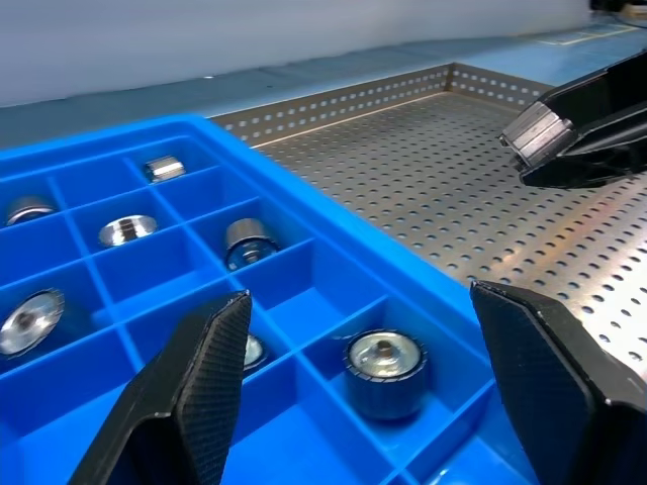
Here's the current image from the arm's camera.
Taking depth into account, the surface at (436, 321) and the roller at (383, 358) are 26 mm apart.
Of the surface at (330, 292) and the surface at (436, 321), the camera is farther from the surface at (330, 292).
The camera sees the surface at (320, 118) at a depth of 450 mm.
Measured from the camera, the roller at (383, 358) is 162 mm away.
